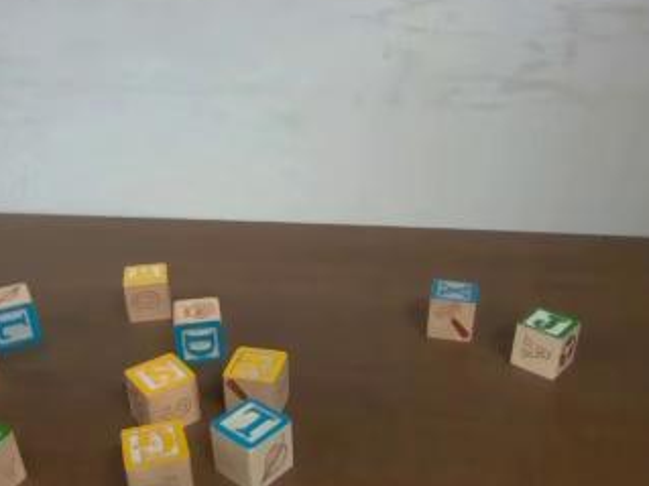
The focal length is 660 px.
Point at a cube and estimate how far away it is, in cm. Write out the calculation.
Pixel: (157, 452)
Endpoints: (127, 473), (187, 461)
Size in the image = √((187 − 127)² + (473 − 461)²) = 61 px
Actual size ≈ 2.8 cm
Distance = focal length × actual size ÷ size in the image = 660 × 2.8 ÷ 61 = 30.3 cm
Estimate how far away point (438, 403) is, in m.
0.393
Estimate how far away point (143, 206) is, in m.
0.642
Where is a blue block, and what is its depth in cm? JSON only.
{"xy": [13, 322], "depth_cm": 44.3}
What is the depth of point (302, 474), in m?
0.343
